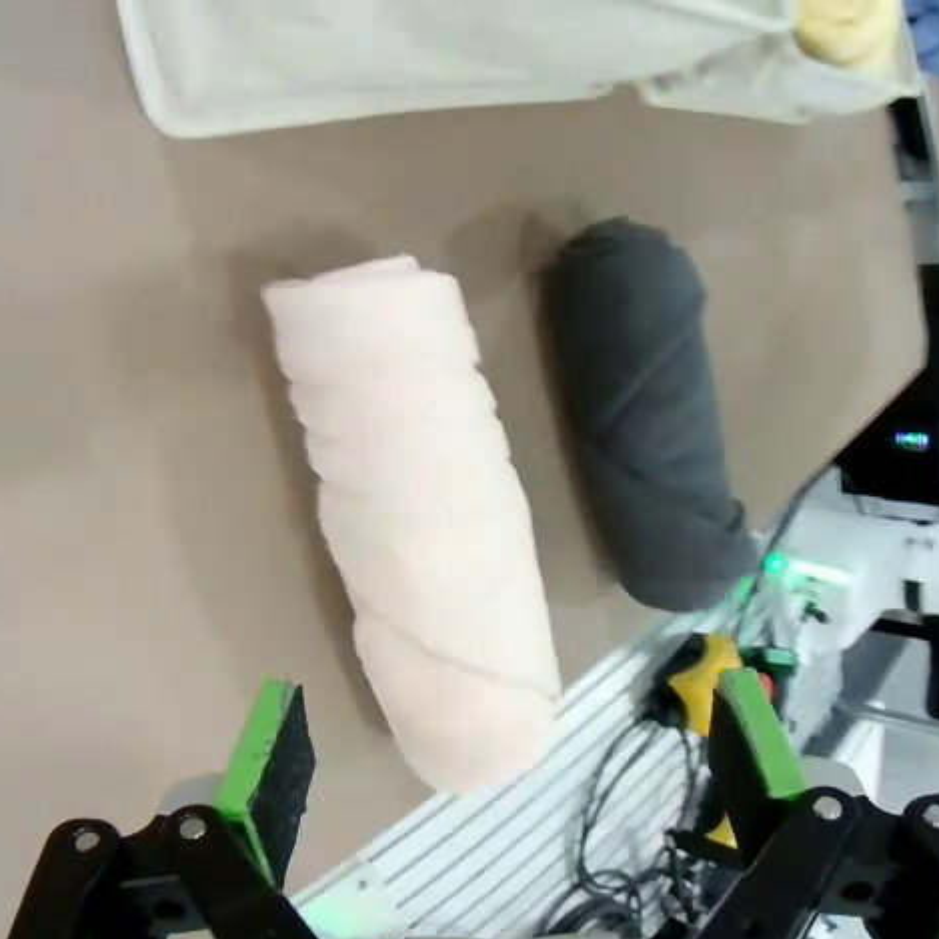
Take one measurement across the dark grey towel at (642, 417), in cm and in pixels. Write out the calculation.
True span ≈ 21.0 cm
Edges: (605, 220), (680, 611)
Span in pixels = √((680 - 605)² + (611 - 220)²) = 398 px
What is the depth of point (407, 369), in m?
0.242
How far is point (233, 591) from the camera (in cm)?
27.3
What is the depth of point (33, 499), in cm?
21.8
